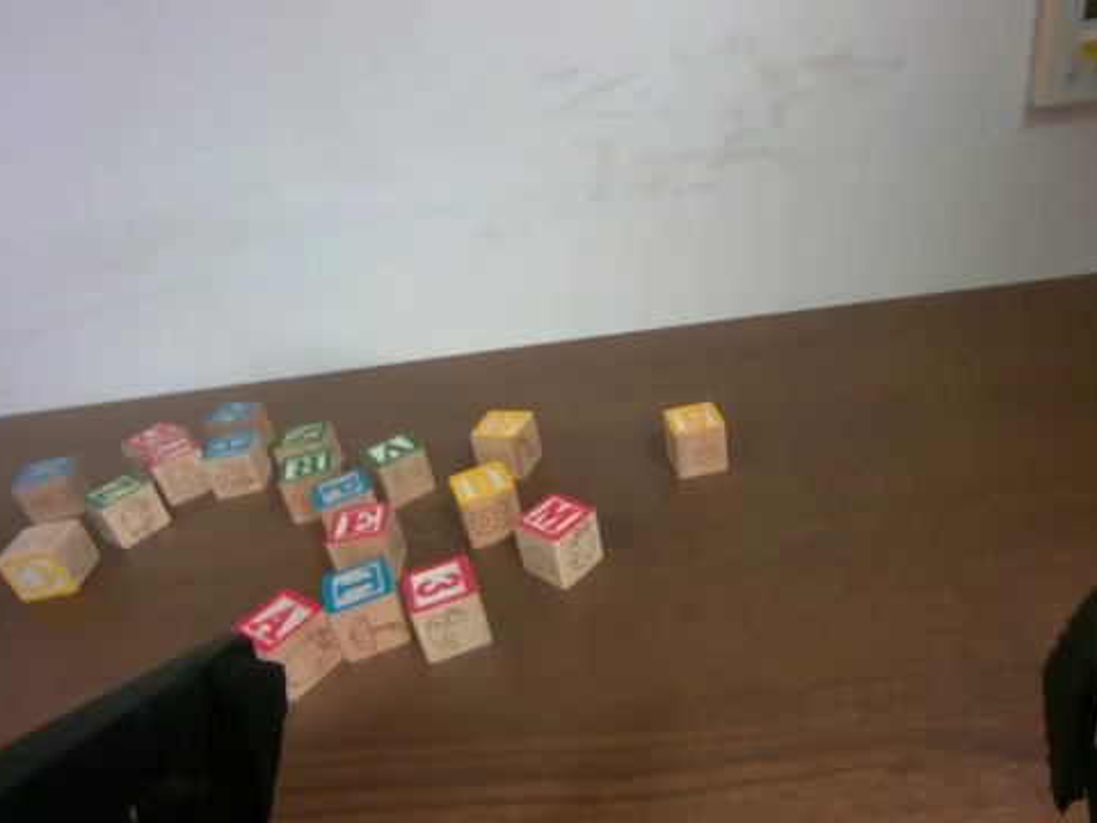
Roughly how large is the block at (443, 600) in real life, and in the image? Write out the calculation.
Actual span ≈ 4.1 cm
Edges: (433, 566), (459, 654)
Apparent span = √((459 - 433)² + (654 - 566)²) = 92 px
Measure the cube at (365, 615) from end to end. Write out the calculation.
Actual span ≈ 4.1 cm
Edges: (350, 567), (378, 652)
Apparent span = √((378 - 350)² + (652 - 567)²) = 89 px
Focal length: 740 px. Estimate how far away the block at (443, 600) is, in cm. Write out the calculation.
Depth = focal length · actual span / apparent span = 740 · 4.1 / 92 = 33.0 cm
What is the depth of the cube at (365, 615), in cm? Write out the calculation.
Depth = focal length · actual span / apparent span = 740 · 4.1 / 89 = 34.1 cm
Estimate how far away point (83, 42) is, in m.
0.508
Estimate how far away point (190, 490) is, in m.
0.478
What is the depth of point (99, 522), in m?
0.438
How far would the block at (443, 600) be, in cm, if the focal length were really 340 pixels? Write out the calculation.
Depth = focal length · actual span / apparent span = 340 · 4.1 / 92 = 15.2 cm
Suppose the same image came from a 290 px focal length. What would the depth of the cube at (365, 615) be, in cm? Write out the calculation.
Depth = focal length · actual span / apparent span = 290 · 4.1 / 89 = 13.4 cm
